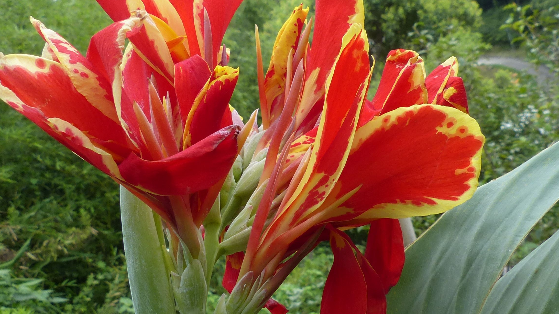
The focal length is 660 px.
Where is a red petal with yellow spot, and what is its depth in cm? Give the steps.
Pixel: (331, 132)
Edges: (277, 247), (365, 34)
Span in the image = sqrt((365 - 277)^2 + (247 - 34)^2) = 230 px
Real span: about 7.7 cm
Depth = focal length * real span / span in the image = 660 * 7.7 / 230 = 22.1 cm
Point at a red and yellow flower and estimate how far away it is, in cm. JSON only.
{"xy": [351, 169], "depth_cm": 23.3}
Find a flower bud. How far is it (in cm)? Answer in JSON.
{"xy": [191, 292], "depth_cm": 24.4}
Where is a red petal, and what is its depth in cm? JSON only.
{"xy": [328, 31], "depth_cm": 25.1}
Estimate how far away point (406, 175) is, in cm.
23.2
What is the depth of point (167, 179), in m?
0.221
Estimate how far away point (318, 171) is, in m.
0.225
